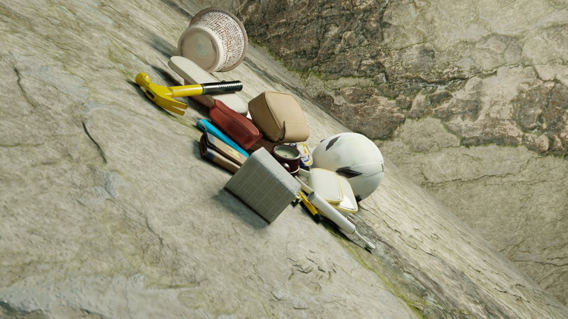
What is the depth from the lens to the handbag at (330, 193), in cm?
104.6
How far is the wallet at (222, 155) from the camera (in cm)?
86.6
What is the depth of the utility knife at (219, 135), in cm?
96.0
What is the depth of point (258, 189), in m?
0.744
